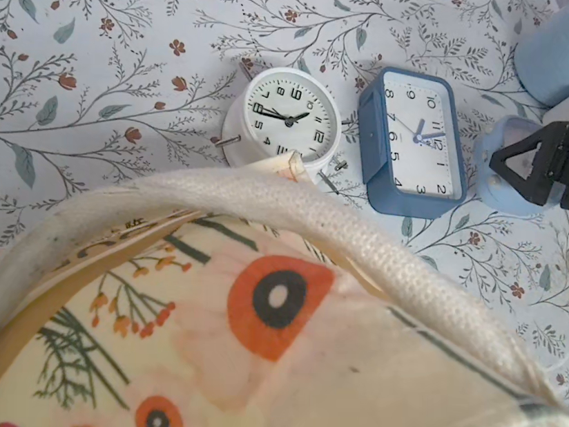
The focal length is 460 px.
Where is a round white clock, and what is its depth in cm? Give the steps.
Location: (282, 119)
Endpoints: (280, 154), (286, 67)
Apparent size = √((286 - 280)² + (154 - 67)²) = 87 px
Actual size ≈ 7.9 cm
Distance = focal length × actual size / apparent size = 460 × 7.9 / 87 = 41.8 cm
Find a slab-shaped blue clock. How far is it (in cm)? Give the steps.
Location: (406, 104)
Endpoints: (401, 69), (419, 217)
Apparent size = √((419 - 401)² + (217 - 69)²) = 149 px
Actual size ≈ 15.1 cm
Distance = focal length × actual size / apparent size = 460 × 15.1 / 149 = 46.6 cm
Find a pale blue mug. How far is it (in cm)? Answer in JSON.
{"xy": [563, 56], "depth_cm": 56.0}
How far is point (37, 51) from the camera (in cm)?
41.4
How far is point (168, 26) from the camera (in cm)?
46.1
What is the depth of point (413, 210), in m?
0.48
